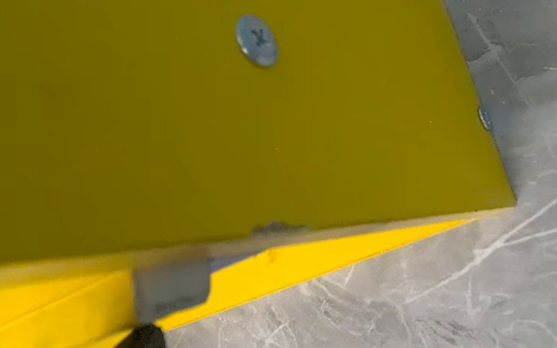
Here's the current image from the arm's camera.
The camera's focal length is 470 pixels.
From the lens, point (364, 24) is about 14 centimetres away.
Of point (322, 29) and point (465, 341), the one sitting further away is point (465, 341).
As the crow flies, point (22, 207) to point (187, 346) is 29 centimetres.
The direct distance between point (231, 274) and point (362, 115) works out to 19 centimetres.
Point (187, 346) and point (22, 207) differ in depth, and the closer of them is point (22, 207).
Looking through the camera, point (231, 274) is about 29 centimetres away.
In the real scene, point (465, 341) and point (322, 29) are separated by 15 centimetres, point to point.
